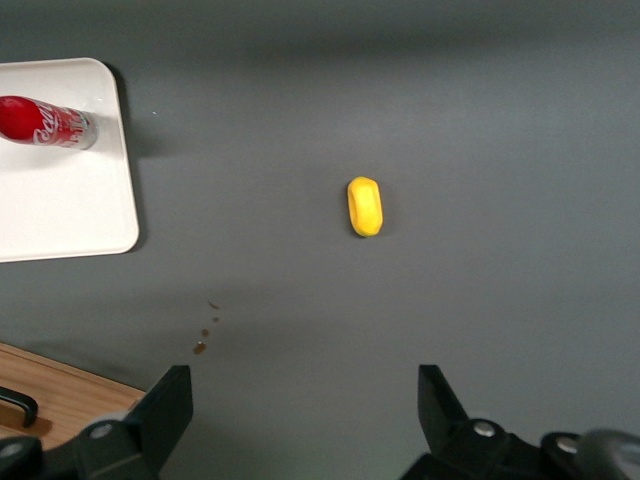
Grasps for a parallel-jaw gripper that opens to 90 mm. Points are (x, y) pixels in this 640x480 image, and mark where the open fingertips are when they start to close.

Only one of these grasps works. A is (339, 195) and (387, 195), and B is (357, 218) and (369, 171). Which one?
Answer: A

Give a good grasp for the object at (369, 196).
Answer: [[342, 208], [385, 203]]

